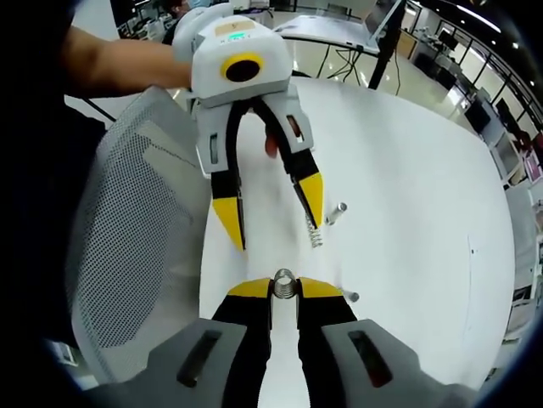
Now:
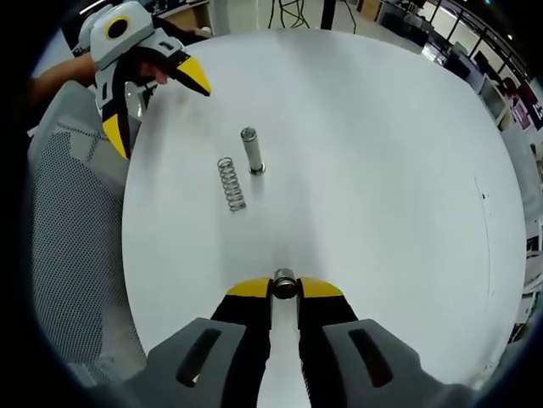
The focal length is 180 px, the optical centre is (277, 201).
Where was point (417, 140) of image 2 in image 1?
[429, 210]
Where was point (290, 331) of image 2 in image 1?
hidden
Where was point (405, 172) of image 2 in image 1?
[417, 234]
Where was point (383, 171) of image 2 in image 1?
[403, 233]
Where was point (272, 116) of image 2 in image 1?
[341, 182]
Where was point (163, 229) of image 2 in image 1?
[254, 252]
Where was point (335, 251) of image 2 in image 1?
[368, 280]
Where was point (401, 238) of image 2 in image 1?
[406, 277]
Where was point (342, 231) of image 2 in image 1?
[373, 269]
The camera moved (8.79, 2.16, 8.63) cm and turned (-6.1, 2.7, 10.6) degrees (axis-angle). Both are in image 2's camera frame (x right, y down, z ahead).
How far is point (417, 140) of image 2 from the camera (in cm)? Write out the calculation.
Same point in image 1: (429, 210)
Lens distortion: too large to triangulate
Estimated depth ≈ 19.3 cm
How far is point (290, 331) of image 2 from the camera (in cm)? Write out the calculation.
Same point in image 1: hidden, so can't triangulate
Estimated depth ≈ 13.2 cm
